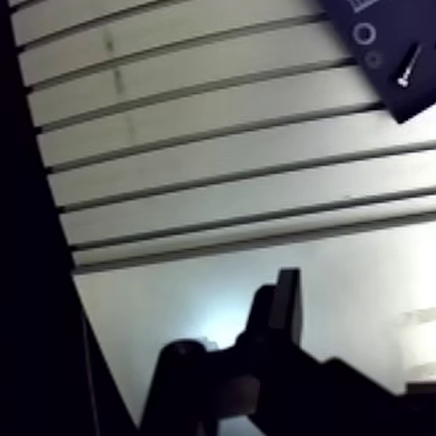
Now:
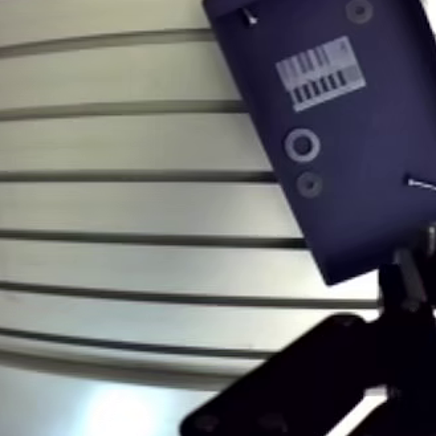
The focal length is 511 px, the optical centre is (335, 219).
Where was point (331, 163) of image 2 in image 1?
[385, 42]
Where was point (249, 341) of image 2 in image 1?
[348, 191]
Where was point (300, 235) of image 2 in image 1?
[376, 98]
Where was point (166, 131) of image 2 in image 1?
[267, 43]
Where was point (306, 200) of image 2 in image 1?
[374, 70]
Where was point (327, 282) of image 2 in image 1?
[399, 122]
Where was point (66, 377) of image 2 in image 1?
[201, 258]
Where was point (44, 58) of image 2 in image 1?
[166, 9]
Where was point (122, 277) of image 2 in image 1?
[244, 159]
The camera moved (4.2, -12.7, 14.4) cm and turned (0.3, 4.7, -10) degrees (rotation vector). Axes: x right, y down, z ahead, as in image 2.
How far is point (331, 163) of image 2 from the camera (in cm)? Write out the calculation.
In image 1: (385, 42)
Lens distortion: too large to triangulate
Depth by eye ≈ 34.6 cm
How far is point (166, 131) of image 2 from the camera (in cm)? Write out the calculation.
In image 1: (267, 43)
Lens distortion: too large to triangulate
Depth by eye ≈ 34.0 cm
